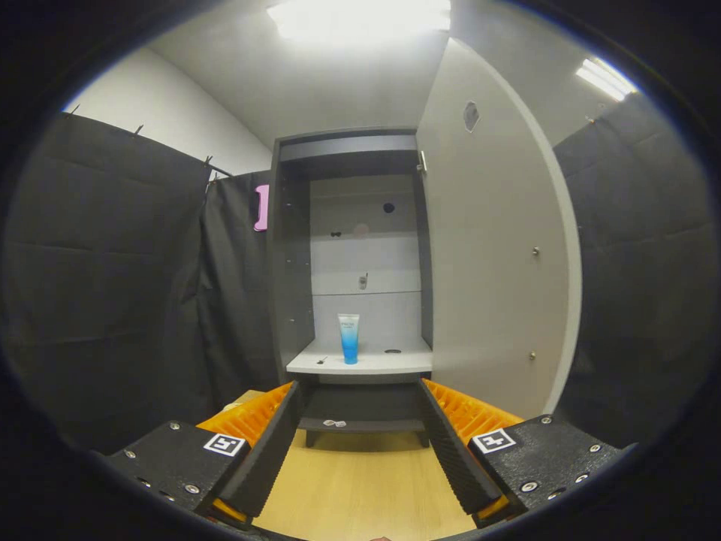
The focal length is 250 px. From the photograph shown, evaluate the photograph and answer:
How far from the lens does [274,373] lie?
993 millimetres

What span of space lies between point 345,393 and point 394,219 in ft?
2.139

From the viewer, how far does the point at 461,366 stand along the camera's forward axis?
0.314m

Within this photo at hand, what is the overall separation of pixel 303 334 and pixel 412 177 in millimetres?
680

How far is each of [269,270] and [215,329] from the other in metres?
0.791

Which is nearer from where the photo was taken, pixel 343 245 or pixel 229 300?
pixel 343 245

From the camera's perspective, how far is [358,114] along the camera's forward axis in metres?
2.119

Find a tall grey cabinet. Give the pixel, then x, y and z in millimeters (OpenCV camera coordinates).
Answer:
(348, 161), at (-35, -348, 626)

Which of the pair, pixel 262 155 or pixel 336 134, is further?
pixel 262 155

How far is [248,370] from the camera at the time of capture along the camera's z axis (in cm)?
99.7

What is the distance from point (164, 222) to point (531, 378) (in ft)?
4.642

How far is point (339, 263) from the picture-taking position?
0.789 meters

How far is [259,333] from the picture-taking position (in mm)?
1039

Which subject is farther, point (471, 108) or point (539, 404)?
point (471, 108)

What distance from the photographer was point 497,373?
0.207 meters

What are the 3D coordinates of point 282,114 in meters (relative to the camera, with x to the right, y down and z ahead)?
(-0.815, -1.892, 1.995)

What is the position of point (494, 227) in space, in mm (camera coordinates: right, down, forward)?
(140, -53, 228)

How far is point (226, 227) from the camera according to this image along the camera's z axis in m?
1.187
